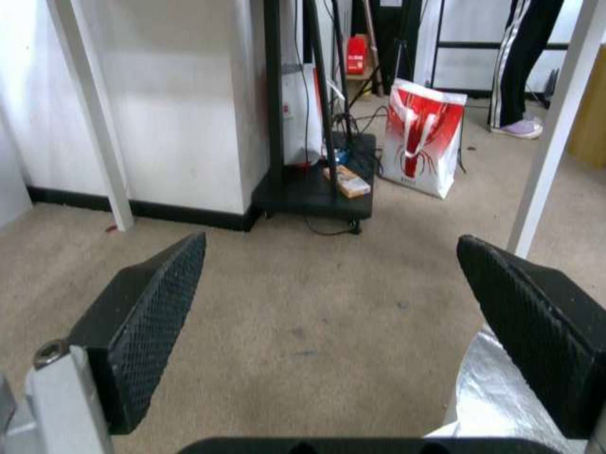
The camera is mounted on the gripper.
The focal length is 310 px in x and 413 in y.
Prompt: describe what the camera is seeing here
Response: A low view across a beige carpeted floor between two black gripper fingers, with a black wheeled stand, a white and red bag, and a person's legs in the background.

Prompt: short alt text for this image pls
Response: Gripper view of a carpeted room

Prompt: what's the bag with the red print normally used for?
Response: carrying shopping or other items

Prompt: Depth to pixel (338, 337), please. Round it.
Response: Estimated at 73 centimetres.

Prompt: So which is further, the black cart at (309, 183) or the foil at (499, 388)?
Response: The black cart is the farther one.

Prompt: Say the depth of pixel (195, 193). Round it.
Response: Around 106 centimetres.

